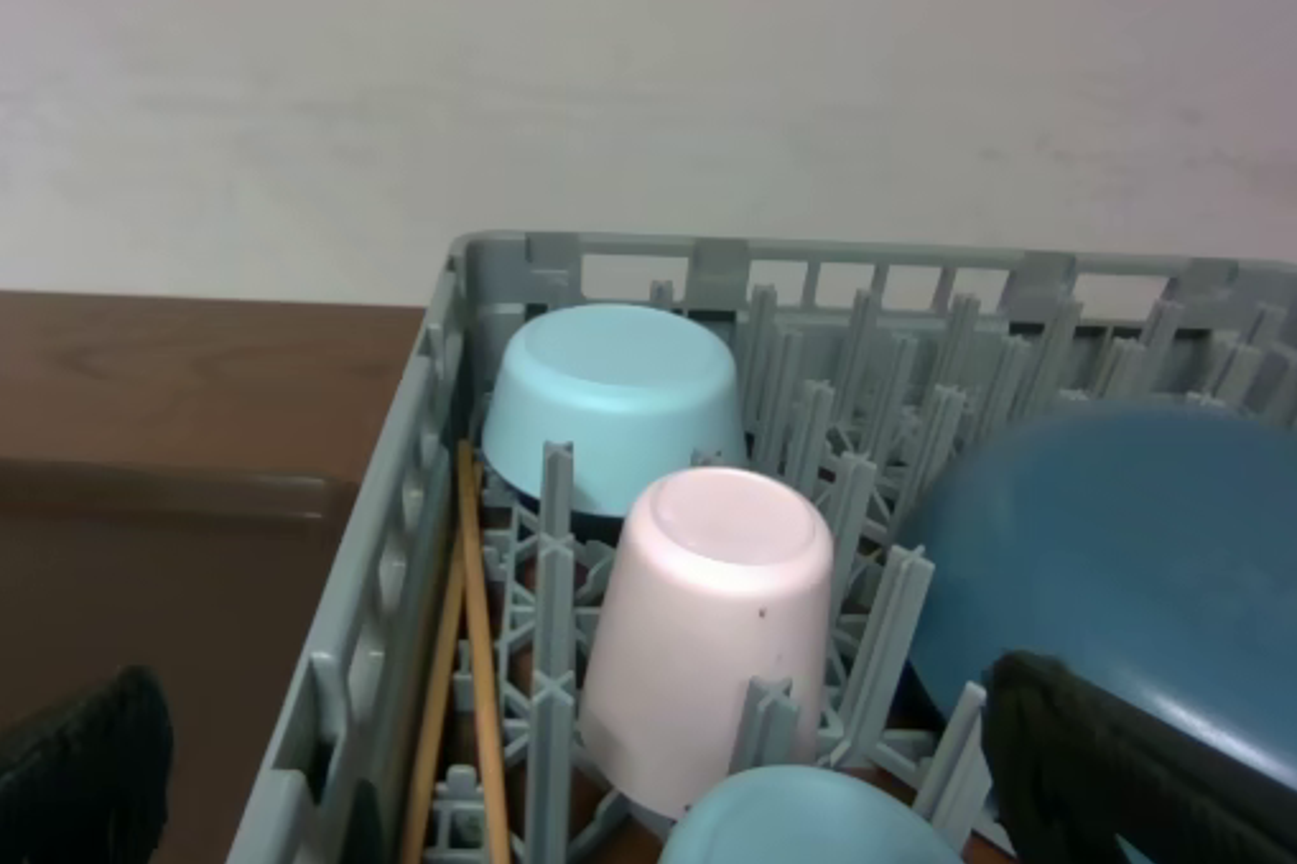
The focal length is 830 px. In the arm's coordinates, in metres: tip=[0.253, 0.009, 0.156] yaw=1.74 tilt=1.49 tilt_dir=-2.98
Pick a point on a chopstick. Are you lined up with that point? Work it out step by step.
Chopstick: pixel (490, 740)
Spot straight below the gripper: below the image
Error right in the image ≈ -0.021 m
Error up in the image ≈ 0.115 m
Image right, in the arm's axes = (cos(yaw), sin(yaw)) = (cos(1.74), sin(1.74)) = (-0.168, 0.986)
Image up, in the arm's axes = (-sin(yaw), cos(yaw)) = (-0.986, -0.168)
Move = error right × image right + error up × image up = -0.021 × (-0.168, 0.986) + 0.115 × (-0.986, -0.168) = (-0.110, -0.040) m
Goal = tip + move = (0.253, 0.009) + (-0.110, -0.040) = (0.143, -0.031) m
Distance to move = √((-0.110)² + (-0.040)²) = 0.117 m
Lined up (within 0.02 m)? 0.117 ≥ 0.02, so no
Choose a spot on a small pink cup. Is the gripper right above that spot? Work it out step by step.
Small pink cup: pixel (722, 574)
Spot straight below the gripper: below the image
Error right in the image ≈ 0.041 m
Error up in the image ≈ 0.098 m
Image right, in the arm's axes = (cos(yaw), sin(yaw)) = (cos(1.74), sin(1.74)) = (-0.168, 0.986)
Image up, in the arm's axes = (-sin(yaw), cos(yaw)) = (-0.986, -0.168)
Move = error right × image right + error up × image up = 0.041 × (-0.168, 0.986) + 0.098 × (-0.986, -0.168) = (-0.104, 0.024) m
Goal = tip + move = (0.253, 0.009) + (-0.104, 0.024) = (0.149, 0.033) m
Distance to move = √((-0.104)² + 0.024²) = 0.107 m
Lined up (within 0.02 m)? 0.107 ≥ 0.02, so no
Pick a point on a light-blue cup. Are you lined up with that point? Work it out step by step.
Light-blue cup: pixel (612, 388)
Spot straight below the gripper: below the image
Error right in the image ≈ 0.020 m
Error up in the image ≈ 0.220 m
Image right, in the arm's axes = (cos(yaw), sin(yaw)) = (cos(1.74), sin(1.74)) = (-0.168, 0.986)
Image up, in the arm's axes = (-sin(yaw), cos(yaw)) = (-0.986, -0.168)
Move = error right × image right + error up × image up = 0.020 × (-0.168, 0.986) + 0.220 × (-0.986, -0.168) = (-0.220, -0.017) m
Goal = tip + move = (0.253, 0.009) + (-0.220, -0.017) = (0.033, -0.008) m
Distance to move = √((-0.220)² + (-0.017)²) = 0.221 m
Lined up (within 0.02 m)? 0.221 ≥ 0.02, so no
